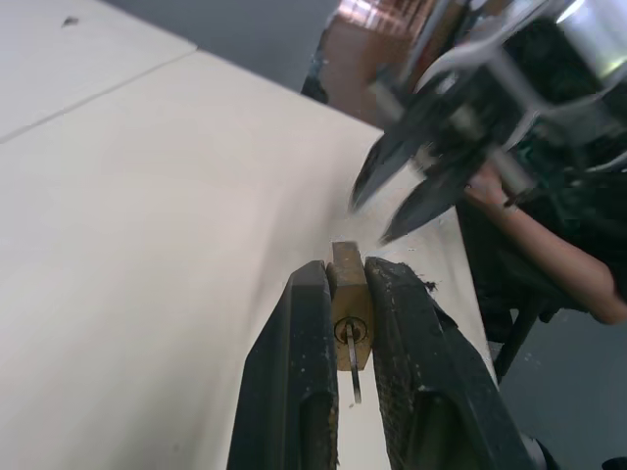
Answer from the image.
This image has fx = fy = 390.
**Question:** Please tell me the depth of the brass padlock at column 350, row 305 as seen from the camera. Reply in plain English.
**Answer:** From where the picture was taken, the brass padlock at column 350, row 305 is about 0.087m away.

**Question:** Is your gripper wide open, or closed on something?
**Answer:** Closed on something

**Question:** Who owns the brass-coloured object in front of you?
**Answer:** Can't tell from the photo

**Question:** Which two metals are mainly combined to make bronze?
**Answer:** Copper and tin

**Question:** If I drew a straight line from the brass padlock at column 350, row 305 to the spot at pixel column 217, row 345, how long would it be? Reply in plain English.
**Answer:** From the brass padlock at column 350, row 305 to the spot at pixel column 217, row 345 it is 0.136m.

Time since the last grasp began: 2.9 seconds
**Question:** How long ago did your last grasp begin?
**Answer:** Your last grasp began 2.9 seconds ago.

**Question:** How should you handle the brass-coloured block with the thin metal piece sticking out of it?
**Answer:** Grip it firmly by its flat sides and avoid bending the thin piece that sticks out.

